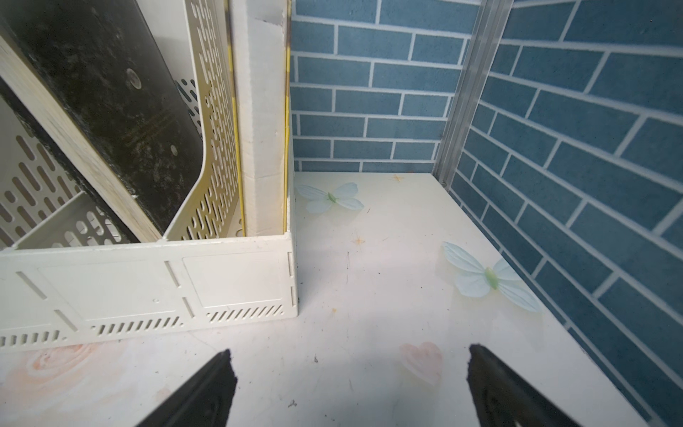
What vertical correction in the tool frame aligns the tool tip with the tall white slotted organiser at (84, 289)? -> down by 0.033 m
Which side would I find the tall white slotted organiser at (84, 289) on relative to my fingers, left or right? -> left
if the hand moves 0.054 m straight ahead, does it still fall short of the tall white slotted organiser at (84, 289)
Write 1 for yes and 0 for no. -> 1
